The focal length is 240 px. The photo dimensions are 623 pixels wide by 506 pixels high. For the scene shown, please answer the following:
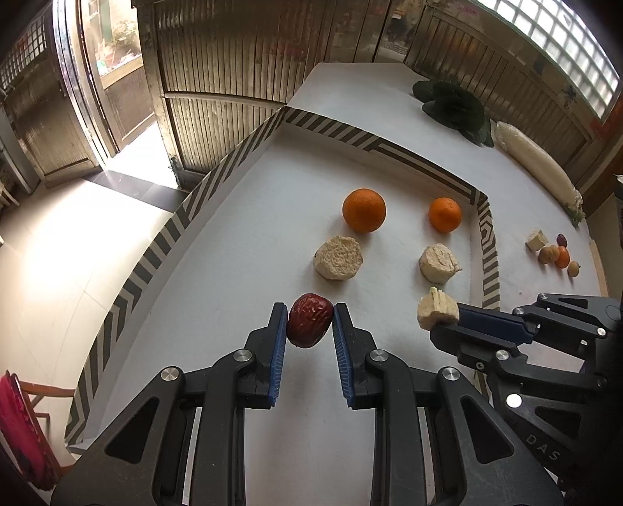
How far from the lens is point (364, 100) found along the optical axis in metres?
0.306

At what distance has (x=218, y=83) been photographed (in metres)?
0.606

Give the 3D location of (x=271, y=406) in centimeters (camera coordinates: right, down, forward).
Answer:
(-1.3, 5.1, 6.9)

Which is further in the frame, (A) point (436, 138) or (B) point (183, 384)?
(A) point (436, 138)

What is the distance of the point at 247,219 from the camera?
17.3cm

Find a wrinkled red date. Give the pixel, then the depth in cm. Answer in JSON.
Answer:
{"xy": [310, 319], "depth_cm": 11.1}

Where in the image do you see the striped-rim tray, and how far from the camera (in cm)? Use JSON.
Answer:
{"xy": [164, 238], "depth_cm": 12.5}

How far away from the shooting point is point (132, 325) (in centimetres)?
11.4

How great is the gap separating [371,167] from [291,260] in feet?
0.415

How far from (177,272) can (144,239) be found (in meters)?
1.103

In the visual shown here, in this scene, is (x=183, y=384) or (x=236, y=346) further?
(x=236, y=346)

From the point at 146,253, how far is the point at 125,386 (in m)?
0.090

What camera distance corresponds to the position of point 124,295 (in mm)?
103

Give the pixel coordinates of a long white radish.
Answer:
[534,164]

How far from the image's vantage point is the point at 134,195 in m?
1.091

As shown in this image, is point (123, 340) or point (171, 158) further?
point (171, 158)

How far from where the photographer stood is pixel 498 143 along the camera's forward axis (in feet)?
1.097

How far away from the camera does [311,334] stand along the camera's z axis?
111 mm

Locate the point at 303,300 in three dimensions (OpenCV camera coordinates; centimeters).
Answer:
(-0.2, 2.3, 11.6)

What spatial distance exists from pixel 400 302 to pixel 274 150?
0.173 m
